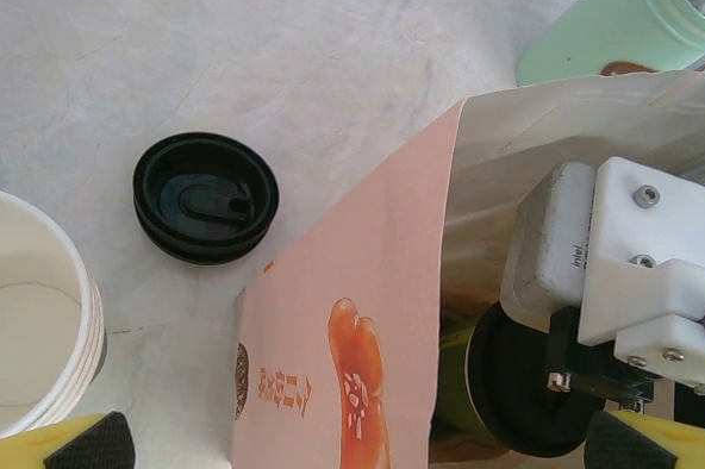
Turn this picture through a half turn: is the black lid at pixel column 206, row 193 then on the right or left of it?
right
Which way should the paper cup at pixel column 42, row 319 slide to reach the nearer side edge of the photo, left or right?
left
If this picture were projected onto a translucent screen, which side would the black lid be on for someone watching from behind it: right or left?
right
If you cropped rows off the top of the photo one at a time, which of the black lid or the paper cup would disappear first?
the black lid
